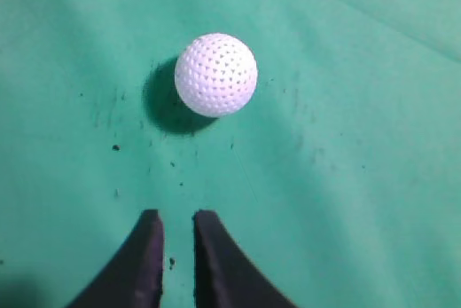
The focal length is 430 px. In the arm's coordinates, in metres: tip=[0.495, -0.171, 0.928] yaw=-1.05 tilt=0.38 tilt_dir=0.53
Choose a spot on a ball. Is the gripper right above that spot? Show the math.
Ball: pixel (217, 74)
Going straight down, the gripper lands at: (171, 153)
Error right in the image ~ 0.021 m
Error up in the image ~ 0.040 m
Image right, in the arm's axes = (cos(yaw), sin(yaw)) = (cos(-1.05), sin(-1.05)) = (0.498, -0.867)
Image up, in the arm's axes = (-sin(yaw), cos(yaw)) = (0.867, 0.498)
Move = error right * image right + error up * image up = 0.021 * (0.498, -0.867) + 0.040 * (0.867, 0.498) = (0.045, 0.002) m
Goal = tip + move = (0.495, -0.171) + (0.045, 0.002) = (0.540, -0.169) m
Length of the move = sqrt(0.045**2 + 0.002**2) = 0.045 m
Lined up (within 0.02 m)? 0.045 >= 0.02, so no
